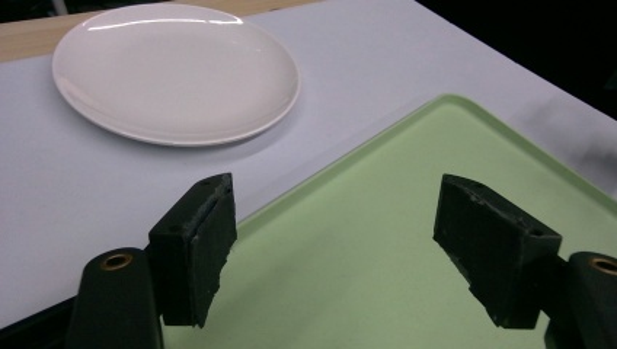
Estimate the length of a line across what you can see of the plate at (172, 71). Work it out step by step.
Actual span ~ 20.4 cm
Edge pixels: (53, 74), (297, 74)
Apparent span = 297 - 53 = 244 px
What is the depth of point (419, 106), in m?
0.361
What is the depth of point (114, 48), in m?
0.291
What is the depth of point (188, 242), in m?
0.068
